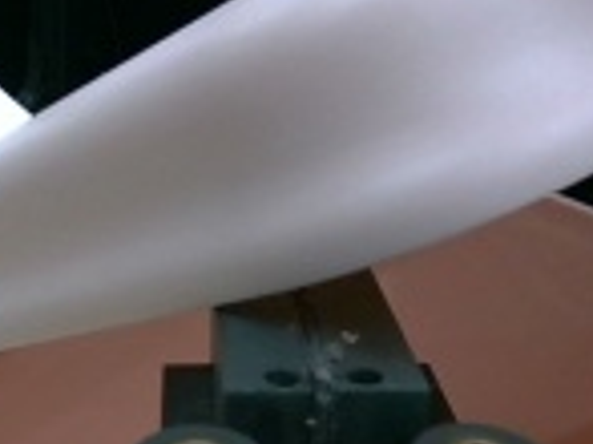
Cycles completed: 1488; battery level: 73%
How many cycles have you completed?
I have completed 1488 cycles.
What depth does the camera see pixel (276, 268) at in metres? A rough figure will do.
0.09 m
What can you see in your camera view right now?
I can see a large pale, smooth, curved object, a dark block with two holes, a reddish-brown surface and a black background.
Distance of pixel (231, 98) from camera < 0.05 m? Answer yes or no.
no
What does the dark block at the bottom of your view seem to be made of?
Dark metal or hard plastic
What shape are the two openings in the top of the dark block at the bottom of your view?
They look like small ovals.
Give the depth of pixel (381, 236) relative to the camera. Measure in metres. A rough figure will do.
0.09 m
